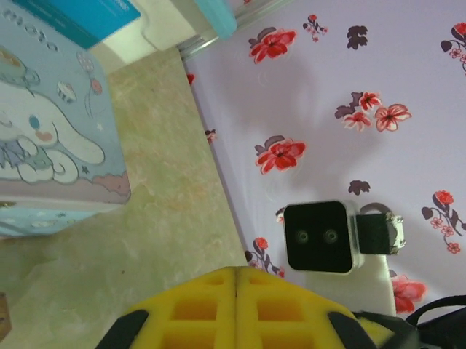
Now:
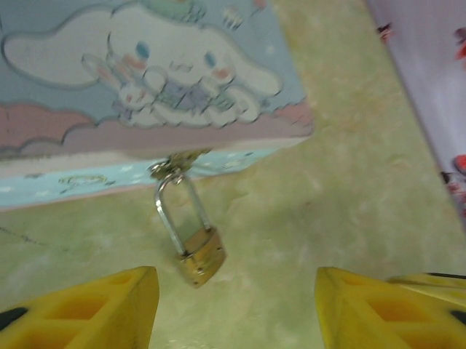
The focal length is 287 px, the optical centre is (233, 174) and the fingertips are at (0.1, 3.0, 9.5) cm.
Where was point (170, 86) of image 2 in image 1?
out of view
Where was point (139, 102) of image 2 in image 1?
out of view
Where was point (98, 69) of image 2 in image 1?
out of view
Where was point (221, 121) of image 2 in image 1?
[34, 178]
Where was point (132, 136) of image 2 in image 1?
out of view
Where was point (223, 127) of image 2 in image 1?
[35, 184]
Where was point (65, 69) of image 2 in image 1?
out of view
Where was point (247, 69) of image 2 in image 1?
[71, 138]
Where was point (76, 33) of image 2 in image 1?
out of view
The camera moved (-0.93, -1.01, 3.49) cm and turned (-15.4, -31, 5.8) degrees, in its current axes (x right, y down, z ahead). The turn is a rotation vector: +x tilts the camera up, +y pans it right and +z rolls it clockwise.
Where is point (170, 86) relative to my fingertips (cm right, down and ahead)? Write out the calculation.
In image 1: out of view, so can't triangulate
Depth by eye ≈ 12.5 cm
Right of the camera = (x - centre x) * depth / focal length = (170 - 233) * 12.5 / 287 = -2.7 cm
Down from the camera = (y - centre y) * depth / focal length = (86 - 174) * 12.5 / 287 = -3.8 cm
From the fingertips = (right, down, depth) - fingertips = (-2.7, -3.8, 12.5) - (0.1, 3.0, 9.5) = (-2.8, -6.8, 3.0) cm
Is that point where the fingertips would close? no
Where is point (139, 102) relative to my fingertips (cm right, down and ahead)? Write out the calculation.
In image 1: out of view, so can't triangulate
Depth by eye ≈ 11.4 cm
Right of the camera = (x - centre x) * depth / focal length = (139 - 233) * 11.4 / 287 = -3.7 cm
Down from the camera = (y - centre y) * depth / focal length = (102 - 174) * 11.4 / 287 = -2.9 cm
From the fingertips = (right, down, depth) - fingertips = (-3.7, -2.9, 11.4) - (0.1, 3.0, 9.5) = (-3.8, -5.9, 1.9) cm
Is that point where the fingertips would close? no
